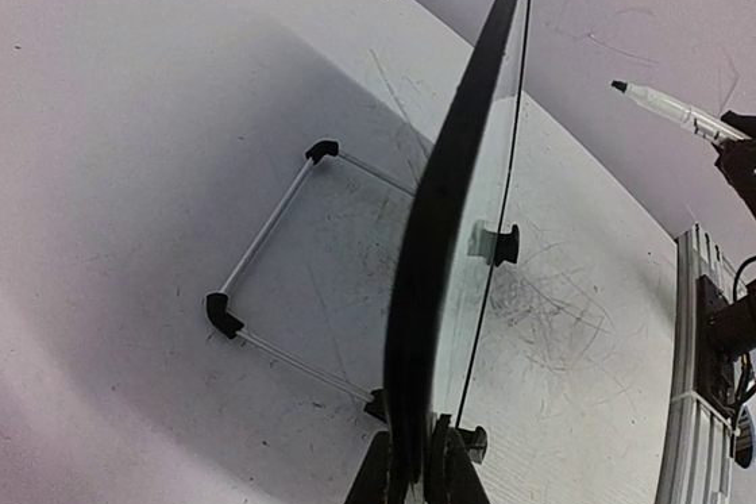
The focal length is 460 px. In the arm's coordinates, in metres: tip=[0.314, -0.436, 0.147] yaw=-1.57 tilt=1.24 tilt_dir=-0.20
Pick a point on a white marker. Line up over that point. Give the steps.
White marker: pixel (671, 107)
Where the gripper would land: (272, 493)
Gap right in the image ≈ 0.080 m
Gap up in the image ≈ 0.115 m
Image right, in the arm's axes = (cos(yaw), sin(yaw)) = (cos(-1.57), sin(-1.57)) = (0.001, -1.000)
Image up, in the arm's axes = (-sin(yaw), cos(yaw)) = (1.000, 0.001)
Move = gap right × image right + gap up × image up = 0.080 × (0.001, -1.000) + 0.115 × (1.000, 0.001) = (0.115, -0.080) m
Target = tip + move = (0.314, -0.436) + (0.115, -0.080) = (0.429, -0.516) m
Distance to move = √(0.115² + (-0.080)²) = 0.140 m
Already lined up (within 0.02 m)? 0.140 ≥ 0.02, so no
